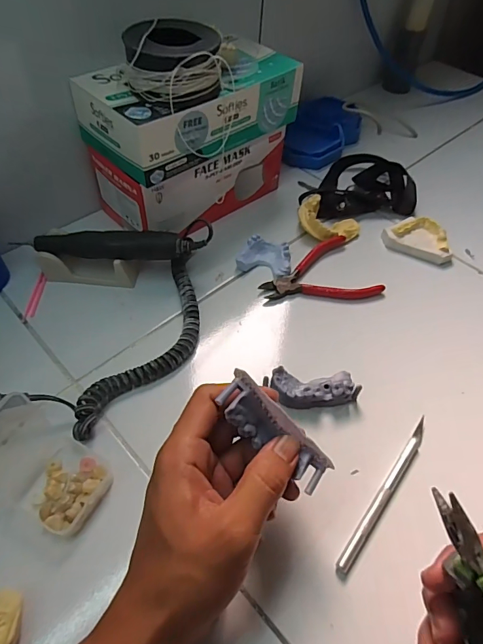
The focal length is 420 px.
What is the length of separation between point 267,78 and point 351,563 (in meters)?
0.429

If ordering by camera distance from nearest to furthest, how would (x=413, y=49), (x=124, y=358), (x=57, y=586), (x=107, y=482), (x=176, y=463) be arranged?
1. (x=176, y=463)
2. (x=57, y=586)
3. (x=107, y=482)
4. (x=124, y=358)
5. (x=413, y=49)

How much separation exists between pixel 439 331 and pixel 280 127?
0.954ft

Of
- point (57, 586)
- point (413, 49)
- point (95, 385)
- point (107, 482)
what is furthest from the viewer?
point (413, 49)

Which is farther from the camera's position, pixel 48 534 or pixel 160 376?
pixel 160 376

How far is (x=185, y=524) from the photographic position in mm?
225

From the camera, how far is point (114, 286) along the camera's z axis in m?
0.429

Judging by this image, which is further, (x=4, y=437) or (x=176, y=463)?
(x=4, y=437)

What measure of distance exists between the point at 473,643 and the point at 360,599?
0.065 m

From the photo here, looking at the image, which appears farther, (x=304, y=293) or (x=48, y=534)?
(x=304, y=293)

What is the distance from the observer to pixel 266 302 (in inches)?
16.89

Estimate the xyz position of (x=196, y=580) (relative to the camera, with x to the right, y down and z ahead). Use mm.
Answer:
(-23, 131, 214)

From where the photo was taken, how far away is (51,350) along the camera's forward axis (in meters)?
0.380

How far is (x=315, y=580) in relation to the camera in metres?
0.281

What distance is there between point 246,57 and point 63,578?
1.605 ft

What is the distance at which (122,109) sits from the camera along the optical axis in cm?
36.3

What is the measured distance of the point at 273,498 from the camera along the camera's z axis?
0.234 meters

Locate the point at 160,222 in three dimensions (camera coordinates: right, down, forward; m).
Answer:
(-0.086, -0.106, 0.448)

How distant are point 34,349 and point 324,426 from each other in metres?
0.266

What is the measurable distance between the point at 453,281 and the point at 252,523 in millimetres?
364

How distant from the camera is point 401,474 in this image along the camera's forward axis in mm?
321

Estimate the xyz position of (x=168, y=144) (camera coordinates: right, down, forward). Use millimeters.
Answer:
(-65, -158, 375)

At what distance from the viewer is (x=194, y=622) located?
22.2 cm
